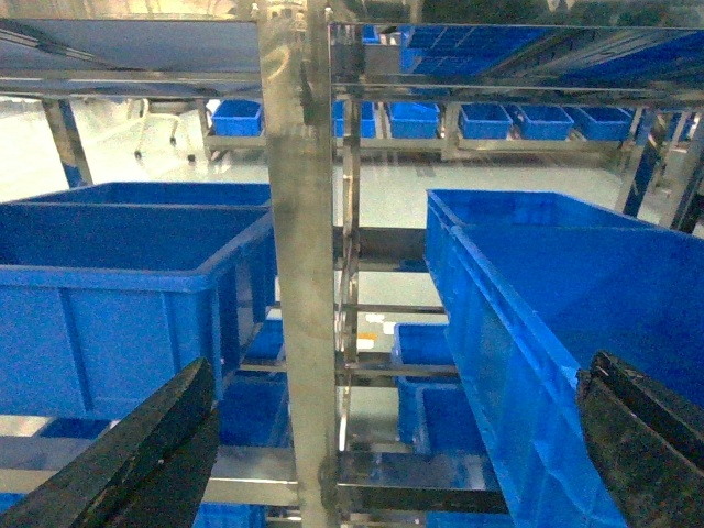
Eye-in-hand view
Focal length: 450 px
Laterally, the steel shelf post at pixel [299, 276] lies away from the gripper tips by 5.0 cm to the left.
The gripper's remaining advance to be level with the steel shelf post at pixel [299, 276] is 17.9 cm.
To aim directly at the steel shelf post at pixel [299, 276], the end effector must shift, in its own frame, down.
